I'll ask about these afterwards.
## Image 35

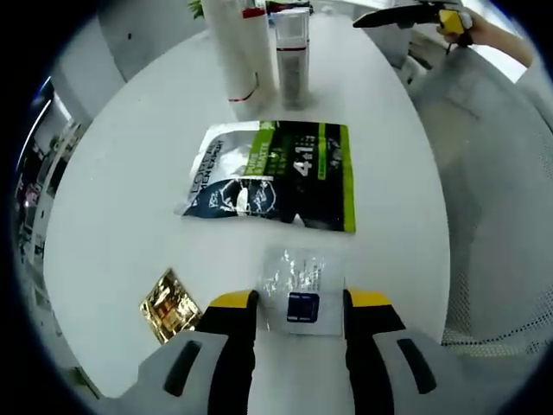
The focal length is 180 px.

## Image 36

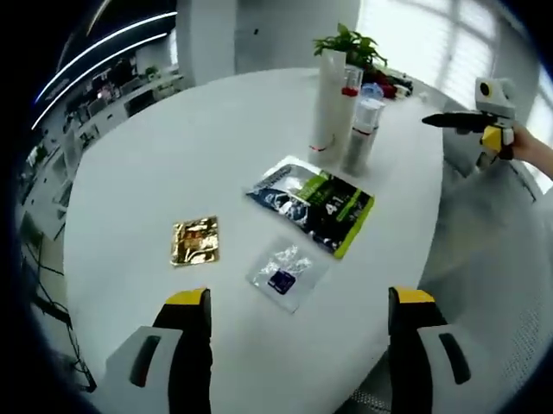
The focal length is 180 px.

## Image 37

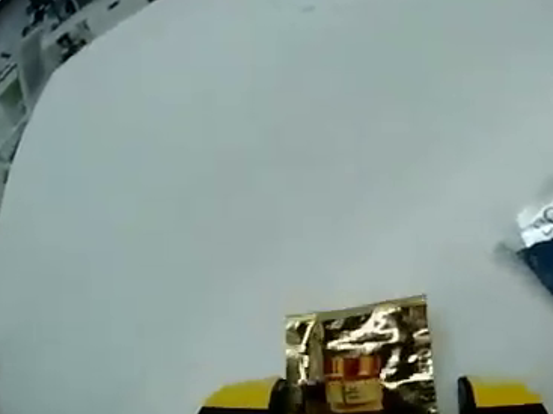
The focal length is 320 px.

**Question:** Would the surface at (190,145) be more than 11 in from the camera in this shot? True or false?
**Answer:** False.

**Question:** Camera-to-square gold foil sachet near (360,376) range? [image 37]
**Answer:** I'd estimate 4.4 in.

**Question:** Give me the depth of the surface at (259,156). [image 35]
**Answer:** 6.4 in or so.

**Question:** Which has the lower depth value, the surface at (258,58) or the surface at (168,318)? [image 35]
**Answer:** The surface at (168,318) sits closer.

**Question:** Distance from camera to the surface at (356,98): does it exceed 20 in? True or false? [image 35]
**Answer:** False.

